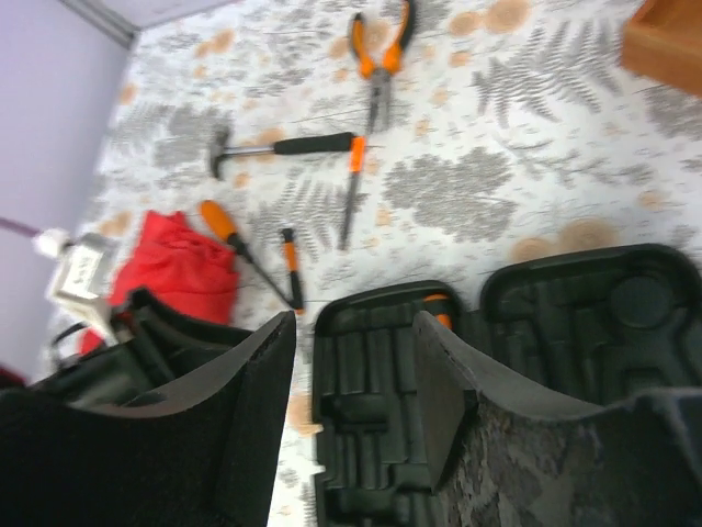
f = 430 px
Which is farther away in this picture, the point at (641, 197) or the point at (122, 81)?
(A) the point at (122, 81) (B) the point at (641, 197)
A
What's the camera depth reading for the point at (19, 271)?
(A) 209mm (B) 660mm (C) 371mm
B
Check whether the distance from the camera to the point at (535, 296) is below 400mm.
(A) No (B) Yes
B
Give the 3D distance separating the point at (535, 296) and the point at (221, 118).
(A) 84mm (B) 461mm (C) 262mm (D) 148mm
B
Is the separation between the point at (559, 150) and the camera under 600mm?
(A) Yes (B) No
A
